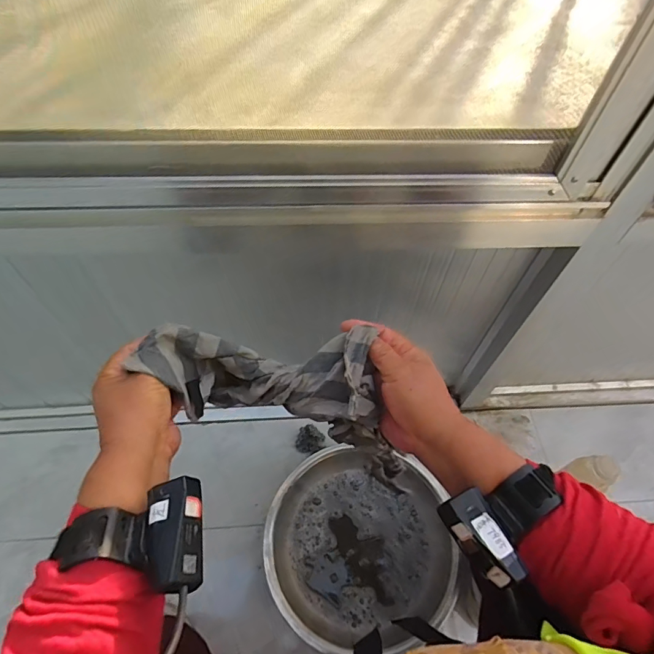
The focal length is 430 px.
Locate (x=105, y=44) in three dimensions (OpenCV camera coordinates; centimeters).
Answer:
(-97.0, -123.6, 191.1)

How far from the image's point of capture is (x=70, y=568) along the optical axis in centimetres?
27.5

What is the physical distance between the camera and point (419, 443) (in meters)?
0.364

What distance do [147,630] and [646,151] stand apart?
23.16 inches

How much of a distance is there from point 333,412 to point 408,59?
1860 millimetres

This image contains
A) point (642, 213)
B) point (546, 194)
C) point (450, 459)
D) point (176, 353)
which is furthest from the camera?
point (642, 213)

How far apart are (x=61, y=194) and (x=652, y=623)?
58.7 cm

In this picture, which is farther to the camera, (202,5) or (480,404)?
(202,5)

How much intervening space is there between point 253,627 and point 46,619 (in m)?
0.598

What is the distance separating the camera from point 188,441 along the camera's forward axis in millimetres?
887

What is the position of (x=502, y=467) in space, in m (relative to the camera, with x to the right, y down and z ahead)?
(0.140, 0.112, 0.336)

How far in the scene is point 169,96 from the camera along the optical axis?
185.6cm

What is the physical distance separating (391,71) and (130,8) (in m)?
1.259

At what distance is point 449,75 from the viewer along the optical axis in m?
1.793

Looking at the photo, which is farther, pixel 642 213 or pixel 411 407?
pixel 642 213

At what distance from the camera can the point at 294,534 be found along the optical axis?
78.8 cm

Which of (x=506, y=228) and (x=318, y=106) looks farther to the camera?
(x=318, y=106)

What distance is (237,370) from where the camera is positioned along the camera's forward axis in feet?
1.327

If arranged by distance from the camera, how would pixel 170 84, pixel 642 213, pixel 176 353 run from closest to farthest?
1. pixel 176 353
2. pixel 642 213
3. pixel 170 84

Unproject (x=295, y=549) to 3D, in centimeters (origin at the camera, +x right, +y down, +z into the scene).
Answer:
(-5.7, 40.4, 77.1)

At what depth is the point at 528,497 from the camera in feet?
1.058

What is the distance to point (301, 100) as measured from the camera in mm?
1691

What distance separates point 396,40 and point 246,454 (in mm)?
1869
